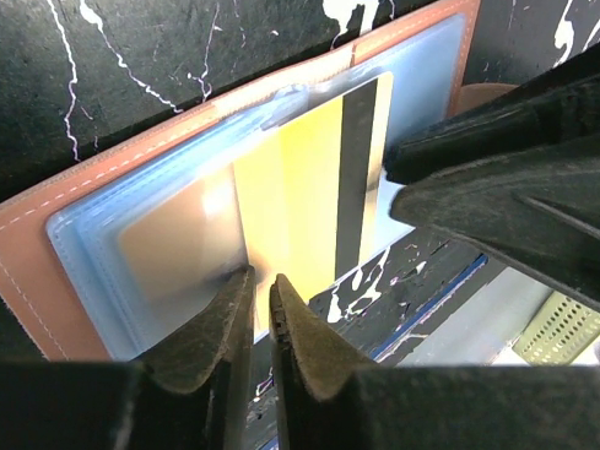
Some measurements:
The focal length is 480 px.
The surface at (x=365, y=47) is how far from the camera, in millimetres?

133 mm

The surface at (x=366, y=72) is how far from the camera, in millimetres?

136 mm

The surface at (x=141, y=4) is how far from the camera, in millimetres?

87 mm

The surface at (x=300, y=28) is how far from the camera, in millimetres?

117 mm

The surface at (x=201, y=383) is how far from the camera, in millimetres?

64 mm

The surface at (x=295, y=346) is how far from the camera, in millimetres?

87 mm

